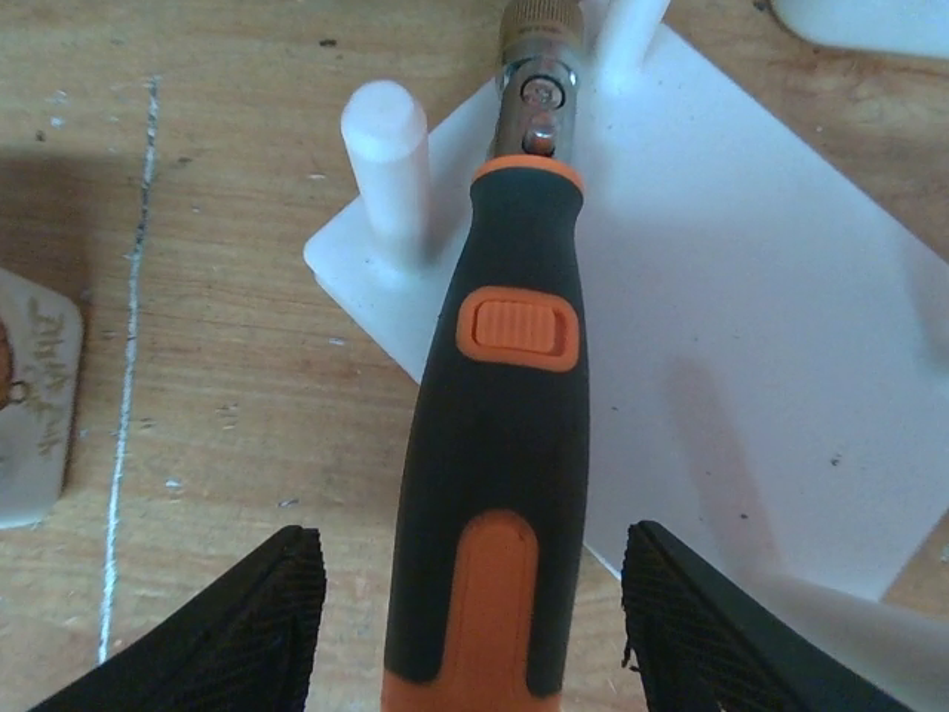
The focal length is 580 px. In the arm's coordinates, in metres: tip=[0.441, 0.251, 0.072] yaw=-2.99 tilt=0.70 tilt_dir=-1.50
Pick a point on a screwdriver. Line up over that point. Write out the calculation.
Screwdriver: pixel (493, 500)
Spot straight below the gripper: (474, 551)
Offset right in the image ≈ 0.003 m
Offset up in the image ≈ 0.008 m
Image right, in the arm's axes = (cos(yaw), sin(yaw)) = (cos(-2.99), sin(-2.99)) = (-0.989, -0.151)
Image up, in the arm's axes = (-sin(yaw), cos(yaw)) = (0.151, -0.989)
Move = offset right × image right + offset up × image up = 0.003 × (-0.989, -0.151) + 0.008 × (0.151, -0.989) = (-0.002, -0.008) m
New position = tip + move = (0.441, 0.251) + (-0.002, -0.008) = (0.439, 0.243) m
Length of the move = √((-0.002)² + (-0.008)²) = 0.008 m
Already lined up (within 0.02 m)? 0.008 < 0.02, so yes
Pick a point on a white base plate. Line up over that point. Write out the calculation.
White base plate: pixel (45, 322)
Spot straight below the gripper: (474, 551)
Offset right in the image ≈ -0.100 m
Offset up in the image ≈ 0.048 m
Image right, in the arm's axes = (cos(yaw), sin(yaw)) = (cos(-2.99), sin(-2.99)) = (-0.989, -0.151)
Image up, in the arm's axes = (-sin(yaw), cos(yaw)) = (0.151, -0.989)
Move = offset right × image right + offset up × image up = -0.100 × (-0.989, -0.151) + 0.048 × (0.151, -0.989) = (0.106, -0.032) m
New position = tip + move = (0.441, 0.251) + (0.106, -0.032) = (0.547, 0.219) m
Length of the move = √(0.106² + (-0.032)²) = 0.111 m
Already lined up (within 0.02 m)? 0.111 ≥ 0.02, so no
